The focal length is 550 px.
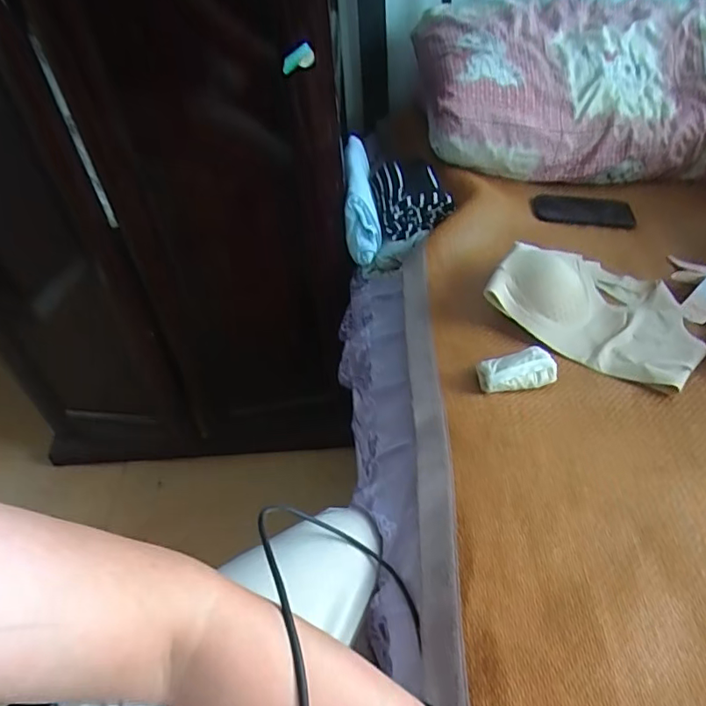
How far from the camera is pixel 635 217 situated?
3.176 ft

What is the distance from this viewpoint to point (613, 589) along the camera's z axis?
1.586ft

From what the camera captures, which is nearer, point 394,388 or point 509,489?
point 509,489

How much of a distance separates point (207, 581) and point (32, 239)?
31.19 inches

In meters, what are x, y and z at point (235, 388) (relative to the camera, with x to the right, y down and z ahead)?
(-0.252, 0.079, 1.198)

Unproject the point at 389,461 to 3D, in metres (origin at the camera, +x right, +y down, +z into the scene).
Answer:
(0.046, 0.134, 0.665)

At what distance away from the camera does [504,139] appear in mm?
985

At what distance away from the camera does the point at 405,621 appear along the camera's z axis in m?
0.520

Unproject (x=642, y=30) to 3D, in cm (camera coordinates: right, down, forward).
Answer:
(57.1, -63.4, 106.7)

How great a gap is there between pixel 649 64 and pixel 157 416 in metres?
1.236

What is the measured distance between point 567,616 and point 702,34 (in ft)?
3.737

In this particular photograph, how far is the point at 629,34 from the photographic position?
1.067m

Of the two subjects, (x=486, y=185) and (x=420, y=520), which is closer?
(x=420, y=520)

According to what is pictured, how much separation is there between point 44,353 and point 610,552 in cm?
107.9

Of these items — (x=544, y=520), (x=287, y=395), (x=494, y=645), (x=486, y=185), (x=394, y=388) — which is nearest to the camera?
(x=494, y=645)

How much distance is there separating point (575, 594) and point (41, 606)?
0.434 meters

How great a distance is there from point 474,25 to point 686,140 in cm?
46.7

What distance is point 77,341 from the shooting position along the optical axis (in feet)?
3.739

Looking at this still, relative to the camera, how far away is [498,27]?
1096 millimetres

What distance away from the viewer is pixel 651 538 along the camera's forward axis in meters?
0.516

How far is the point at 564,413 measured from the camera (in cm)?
64.0

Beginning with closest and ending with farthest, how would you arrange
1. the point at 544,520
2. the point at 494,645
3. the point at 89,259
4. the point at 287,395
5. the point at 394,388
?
the point at 494,645
the point at 544,520
the point at 394,388
the point at 89,259
the point at 287,395

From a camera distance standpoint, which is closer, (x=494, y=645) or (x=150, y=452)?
(x=494, y=645)
